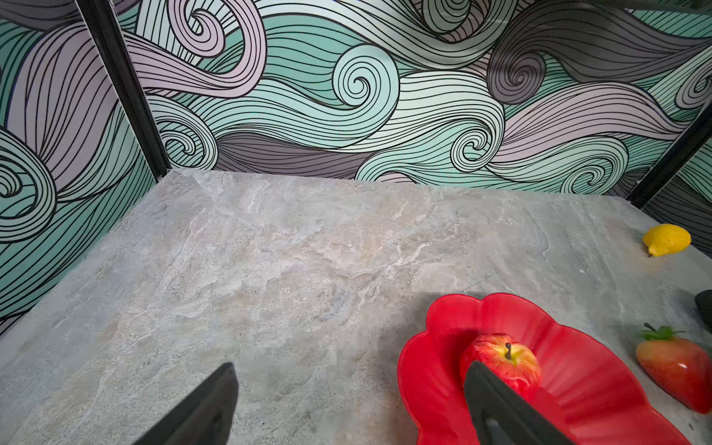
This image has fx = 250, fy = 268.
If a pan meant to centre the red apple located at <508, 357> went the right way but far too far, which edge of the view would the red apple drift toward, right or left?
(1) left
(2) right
1
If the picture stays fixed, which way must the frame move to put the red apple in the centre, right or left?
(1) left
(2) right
2
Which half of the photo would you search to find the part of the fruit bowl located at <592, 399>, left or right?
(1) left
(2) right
2
